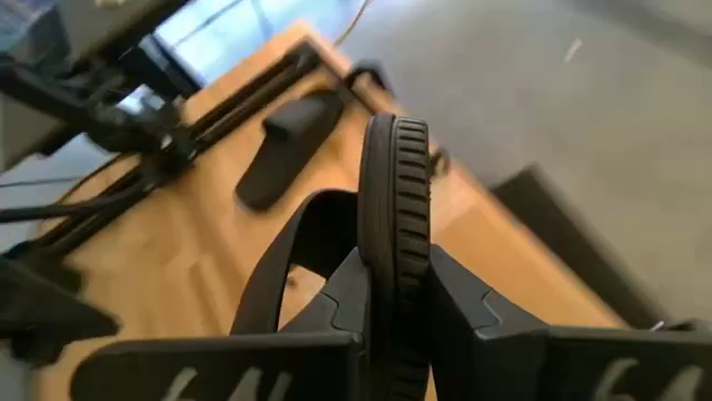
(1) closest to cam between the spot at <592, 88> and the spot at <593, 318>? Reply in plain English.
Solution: When the spot at <592, 88> and the spot at <593, 318> are compared by distance to the camera, the closer is the spot at <593, 318>.
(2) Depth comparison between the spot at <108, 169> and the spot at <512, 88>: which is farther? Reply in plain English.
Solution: Between the spot at <108, 169> and the spot at <512, 88>, the more distant from the lens is the spot at <512, 88>.
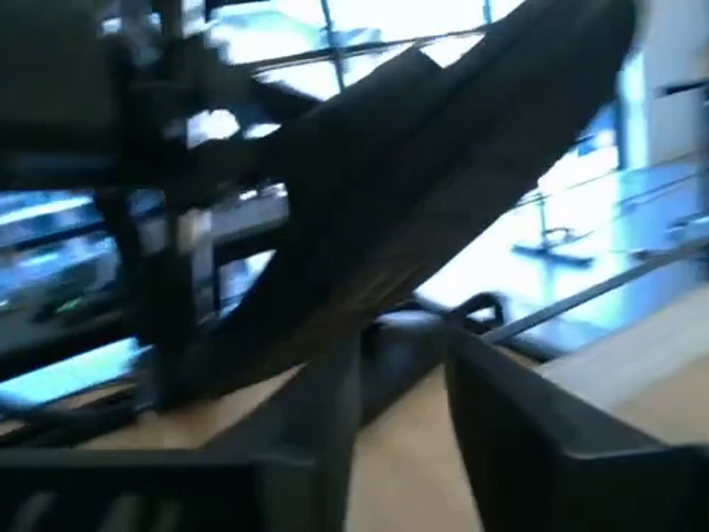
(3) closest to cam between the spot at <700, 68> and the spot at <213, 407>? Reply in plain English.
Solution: When the spot at <700, 68> and the spot at <213, 407> are compared by distance to the camera, the closer is the spot at <213, 407>.
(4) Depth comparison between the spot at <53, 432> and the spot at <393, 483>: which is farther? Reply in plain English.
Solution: Between the spot at <53, 432> and the spot at <393, 483>, the more distant from the lens is the spot at <53, 432>.
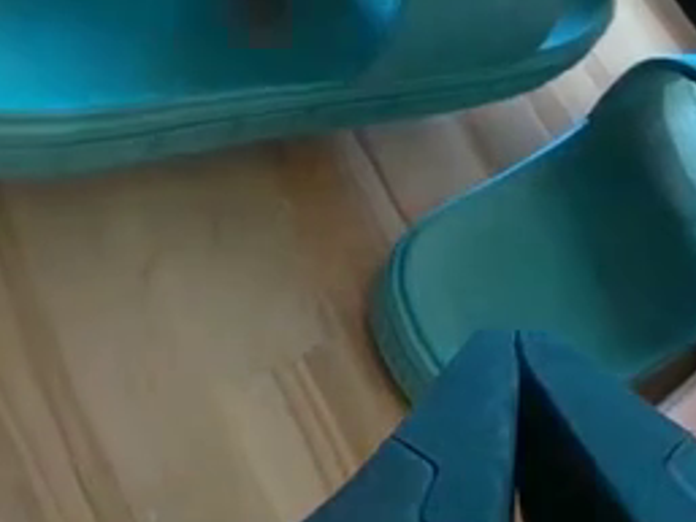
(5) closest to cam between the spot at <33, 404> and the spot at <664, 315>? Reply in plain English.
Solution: When the spot at <33, 404> and the spot at <664, 315> are compared by distance to the camera, the closer is the spot at <33, 404>.
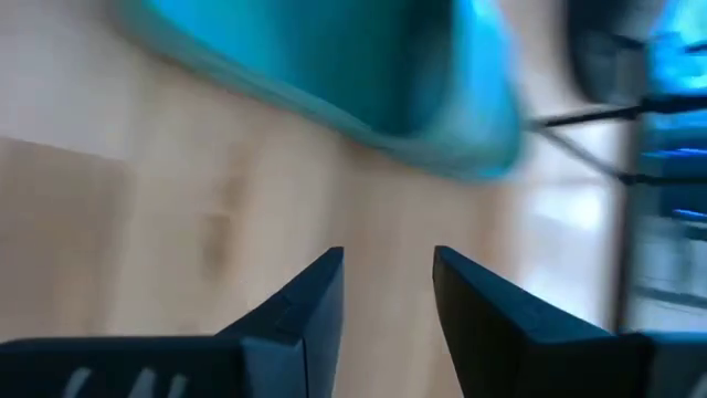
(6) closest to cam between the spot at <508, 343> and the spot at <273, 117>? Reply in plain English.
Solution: When the spot at <508, 343> and the spot at <273, 117> are compared by distance to the camera, the closer is the spot at <508, 343>.
